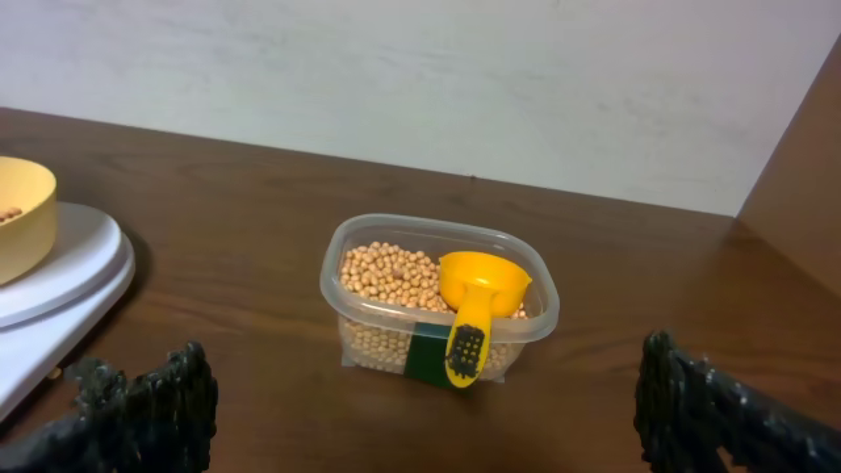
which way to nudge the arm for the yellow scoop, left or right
right
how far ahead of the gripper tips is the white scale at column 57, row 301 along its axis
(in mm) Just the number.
149
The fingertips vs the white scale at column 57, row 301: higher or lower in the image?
Lower.
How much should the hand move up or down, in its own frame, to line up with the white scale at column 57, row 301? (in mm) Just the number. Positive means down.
76
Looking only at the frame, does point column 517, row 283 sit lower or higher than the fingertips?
Higher.
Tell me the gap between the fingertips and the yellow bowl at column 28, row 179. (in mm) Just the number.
352
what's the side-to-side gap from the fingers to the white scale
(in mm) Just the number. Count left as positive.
225
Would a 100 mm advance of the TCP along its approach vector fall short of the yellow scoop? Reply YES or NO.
YES.
